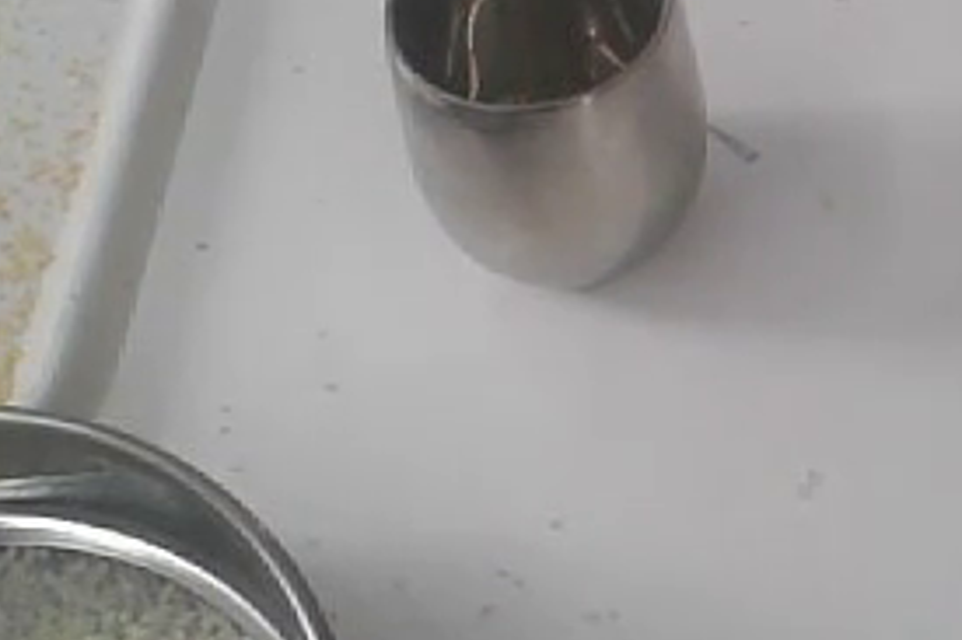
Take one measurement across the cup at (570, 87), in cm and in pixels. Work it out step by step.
True size: about 7.1 cm
Endpoints: (403, 130), (694, 57)
Size in pixels = sqrt((694 - 403)^2 + (130 - 57)^2) = 300 px
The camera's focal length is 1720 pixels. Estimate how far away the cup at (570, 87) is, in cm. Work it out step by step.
Depth = focal length * true size / size in pixels = 1720 * 7.1 / 300 = 40.7 cm
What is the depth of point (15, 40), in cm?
51.0
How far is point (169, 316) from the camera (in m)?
0.454
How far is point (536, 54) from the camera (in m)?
0.443
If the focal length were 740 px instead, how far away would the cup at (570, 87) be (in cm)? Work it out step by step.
Depth = focal length * true size / size in pixels = 740 * 7.1 / 300 = 17.5 cm
